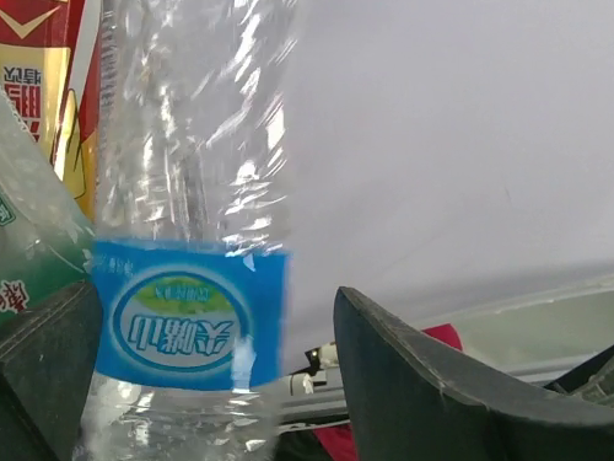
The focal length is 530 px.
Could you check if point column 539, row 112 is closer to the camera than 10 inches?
No.
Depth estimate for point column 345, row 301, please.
5.4 inches.
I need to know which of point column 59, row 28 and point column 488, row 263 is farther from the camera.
Point column 488, row 263.
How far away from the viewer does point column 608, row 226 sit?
24.9 inches.
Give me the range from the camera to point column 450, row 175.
23.2 inches.
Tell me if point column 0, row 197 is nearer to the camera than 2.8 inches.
No.
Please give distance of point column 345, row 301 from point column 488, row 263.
21.7 inches.
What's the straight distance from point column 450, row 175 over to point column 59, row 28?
17.9 inches.
